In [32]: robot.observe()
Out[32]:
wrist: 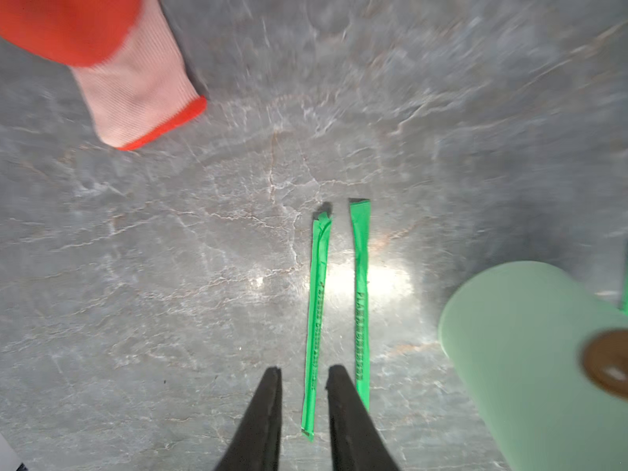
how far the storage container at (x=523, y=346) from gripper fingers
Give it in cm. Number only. 13.6
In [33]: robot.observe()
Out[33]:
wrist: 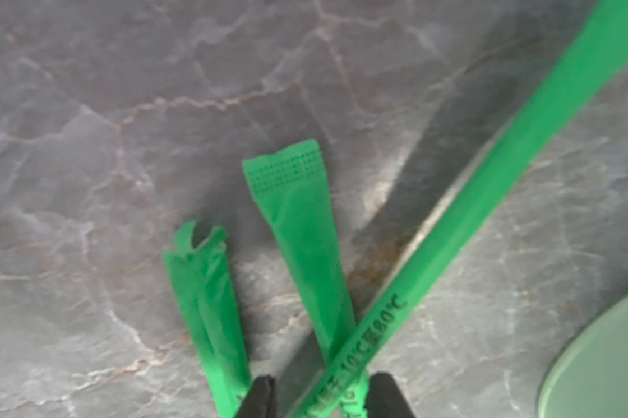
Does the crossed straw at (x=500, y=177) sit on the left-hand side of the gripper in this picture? no
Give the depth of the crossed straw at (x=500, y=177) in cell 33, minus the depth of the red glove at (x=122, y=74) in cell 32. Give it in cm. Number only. -8.1
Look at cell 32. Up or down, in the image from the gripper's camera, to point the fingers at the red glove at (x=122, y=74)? up
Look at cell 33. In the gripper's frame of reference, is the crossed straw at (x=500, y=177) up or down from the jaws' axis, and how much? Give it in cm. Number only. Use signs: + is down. -5.6
